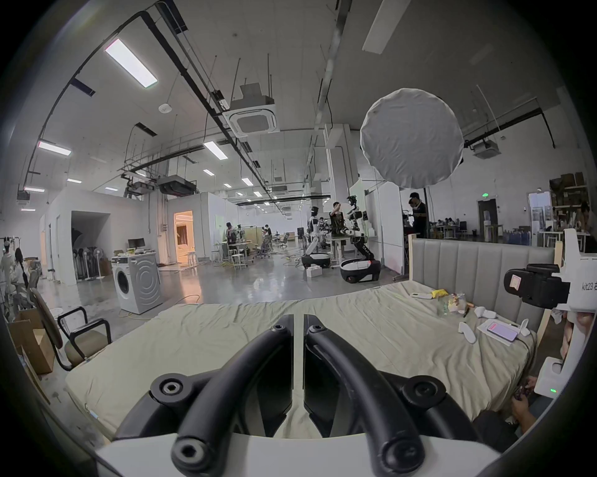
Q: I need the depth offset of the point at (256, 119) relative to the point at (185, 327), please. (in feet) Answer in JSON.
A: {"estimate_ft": 7.0}
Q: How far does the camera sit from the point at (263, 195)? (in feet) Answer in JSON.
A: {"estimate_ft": 25.8}
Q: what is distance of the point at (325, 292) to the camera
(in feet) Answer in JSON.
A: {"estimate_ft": 8.9}
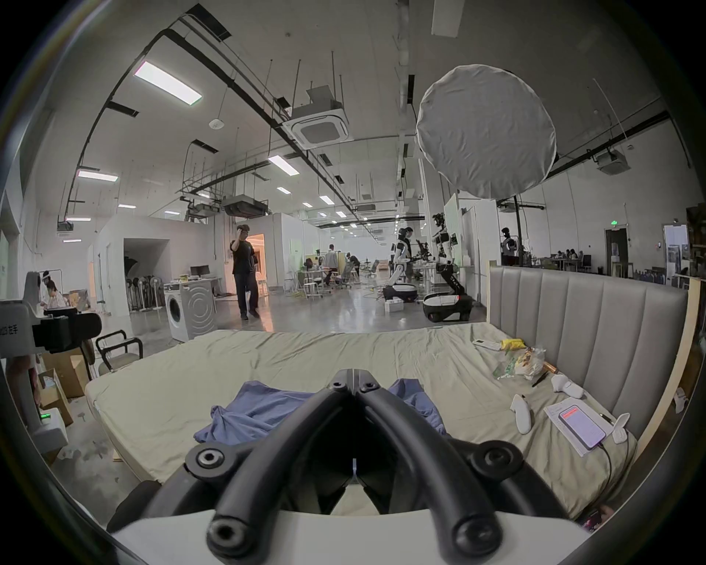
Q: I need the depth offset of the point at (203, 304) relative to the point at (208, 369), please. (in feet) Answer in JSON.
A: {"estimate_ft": 5.6}
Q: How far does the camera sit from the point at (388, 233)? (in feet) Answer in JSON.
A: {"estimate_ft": 24.6}
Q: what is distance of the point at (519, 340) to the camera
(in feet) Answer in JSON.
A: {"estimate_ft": 2.3}
